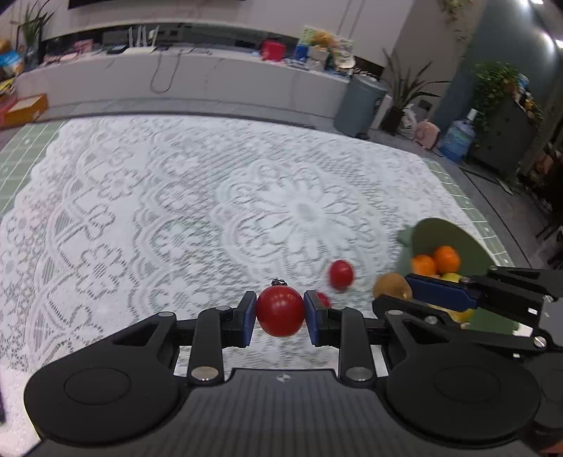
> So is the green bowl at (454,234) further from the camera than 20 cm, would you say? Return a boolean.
true
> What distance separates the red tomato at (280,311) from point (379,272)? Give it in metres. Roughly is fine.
approx 0.23 m
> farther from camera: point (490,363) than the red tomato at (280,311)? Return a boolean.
false
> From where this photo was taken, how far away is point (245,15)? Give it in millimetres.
Around 1271 mm.
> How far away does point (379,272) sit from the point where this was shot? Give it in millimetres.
About 335 mm from the camera.
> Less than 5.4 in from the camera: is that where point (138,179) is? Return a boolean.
false
